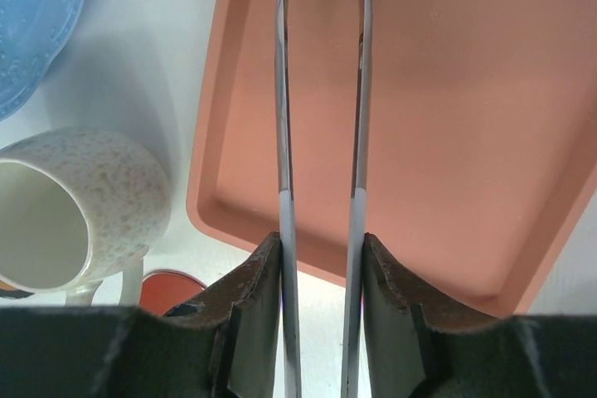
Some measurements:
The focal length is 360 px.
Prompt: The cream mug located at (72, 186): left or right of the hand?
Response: Should be left.

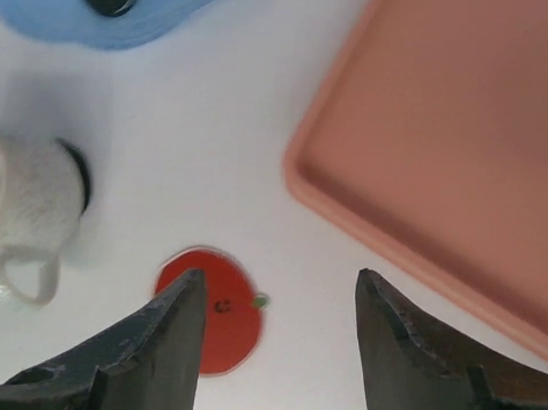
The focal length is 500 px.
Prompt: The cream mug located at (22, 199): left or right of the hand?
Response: Should be left.

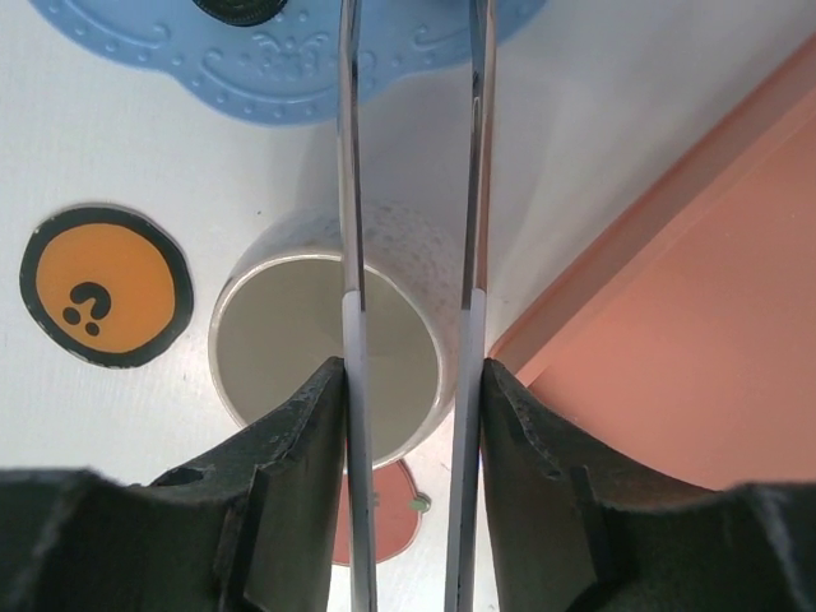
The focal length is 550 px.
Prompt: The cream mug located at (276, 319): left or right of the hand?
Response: Should be left.

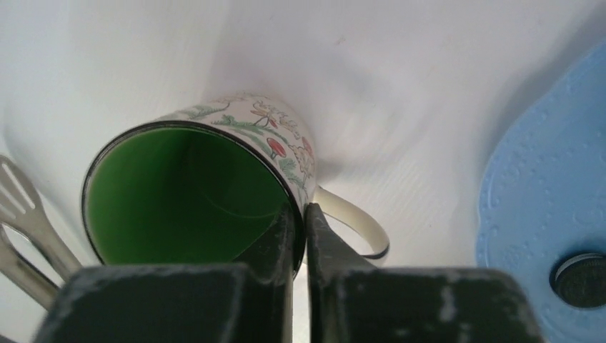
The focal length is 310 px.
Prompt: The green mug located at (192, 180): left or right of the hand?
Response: Should be left.

